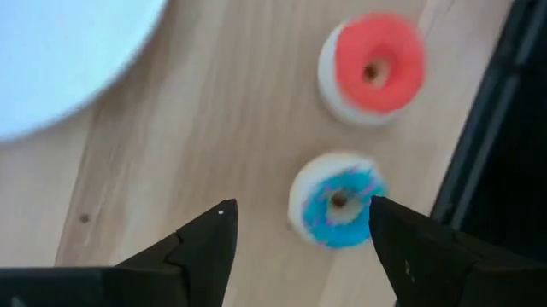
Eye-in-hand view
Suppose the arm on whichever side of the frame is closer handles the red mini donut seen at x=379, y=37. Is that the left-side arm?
no
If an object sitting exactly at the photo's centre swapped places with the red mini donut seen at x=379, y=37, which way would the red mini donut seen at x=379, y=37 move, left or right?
left
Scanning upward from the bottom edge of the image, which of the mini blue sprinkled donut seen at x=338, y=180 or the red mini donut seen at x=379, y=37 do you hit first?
the mini blue sprinkled donut
